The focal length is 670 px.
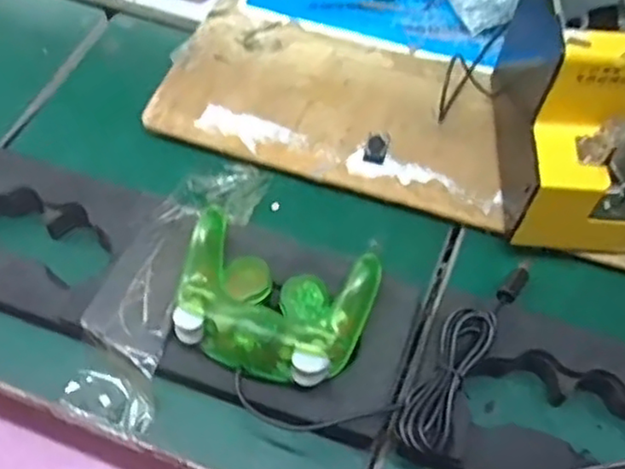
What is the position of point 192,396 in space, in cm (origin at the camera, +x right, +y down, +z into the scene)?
(-8.7, 11.8, 47.2)

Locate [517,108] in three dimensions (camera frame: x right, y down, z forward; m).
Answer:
(0.187, -0.112, 0.646)

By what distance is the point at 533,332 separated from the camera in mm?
491

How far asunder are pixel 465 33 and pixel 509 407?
38.1 centimetres

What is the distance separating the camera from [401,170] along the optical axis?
0.60 m

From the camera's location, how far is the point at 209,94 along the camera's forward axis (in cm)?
63.9

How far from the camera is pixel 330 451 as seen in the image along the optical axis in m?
0.46

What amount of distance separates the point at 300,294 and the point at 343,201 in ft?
0.42

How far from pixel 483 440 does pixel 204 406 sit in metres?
0.19

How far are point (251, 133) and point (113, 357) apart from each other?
0.790ft

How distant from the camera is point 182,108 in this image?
24.52 inches

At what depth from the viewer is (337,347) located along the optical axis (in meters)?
0.45

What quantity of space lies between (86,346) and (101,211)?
11.4cm

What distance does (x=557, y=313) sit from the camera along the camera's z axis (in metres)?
0.54

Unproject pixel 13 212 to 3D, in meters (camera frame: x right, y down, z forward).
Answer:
(-0.243, -0.016, 0.538)

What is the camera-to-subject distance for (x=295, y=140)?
613 millimetres

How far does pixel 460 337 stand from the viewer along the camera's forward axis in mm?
478

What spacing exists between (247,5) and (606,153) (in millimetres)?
391
